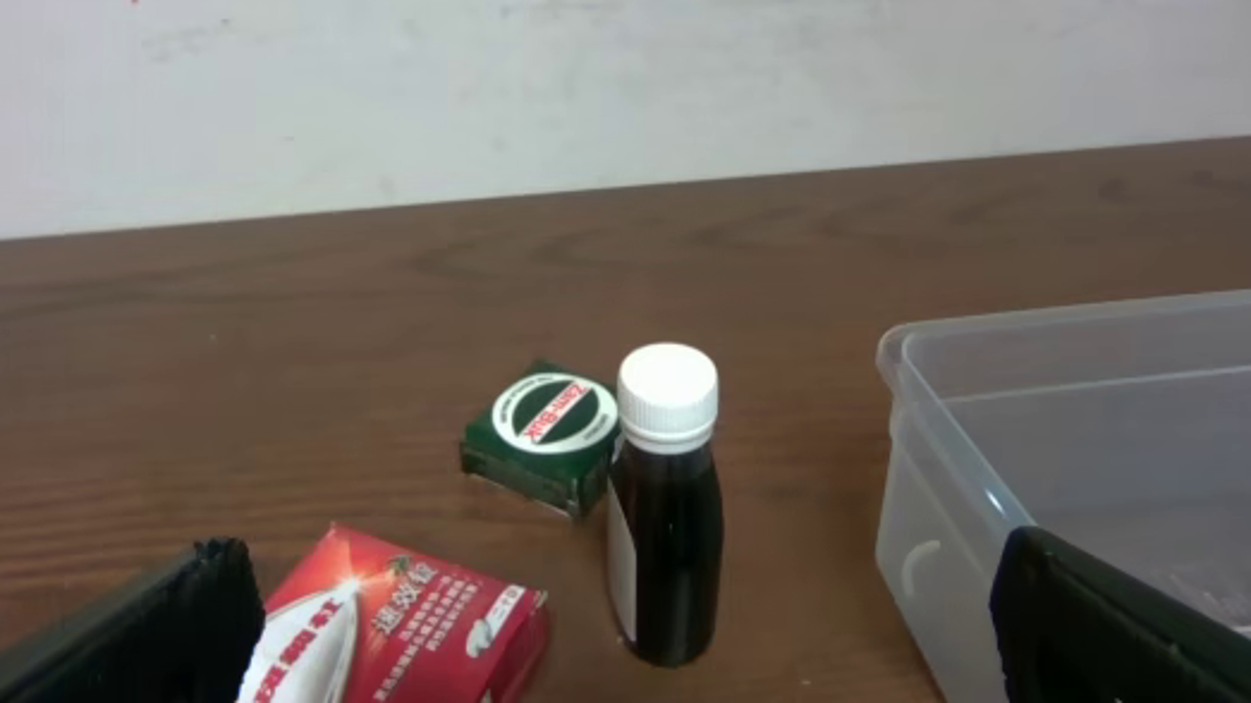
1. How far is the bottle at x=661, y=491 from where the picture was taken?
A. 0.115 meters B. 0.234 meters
B
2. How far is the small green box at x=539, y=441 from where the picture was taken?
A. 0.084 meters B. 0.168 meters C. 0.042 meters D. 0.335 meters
D
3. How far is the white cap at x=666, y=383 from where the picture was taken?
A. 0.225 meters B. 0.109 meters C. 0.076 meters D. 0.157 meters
A
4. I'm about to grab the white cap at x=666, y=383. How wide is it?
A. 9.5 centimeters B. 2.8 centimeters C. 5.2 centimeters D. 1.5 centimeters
B
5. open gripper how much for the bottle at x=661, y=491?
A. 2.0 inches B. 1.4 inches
B
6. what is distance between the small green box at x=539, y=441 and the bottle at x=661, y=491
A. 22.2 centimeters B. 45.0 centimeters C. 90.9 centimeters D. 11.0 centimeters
D
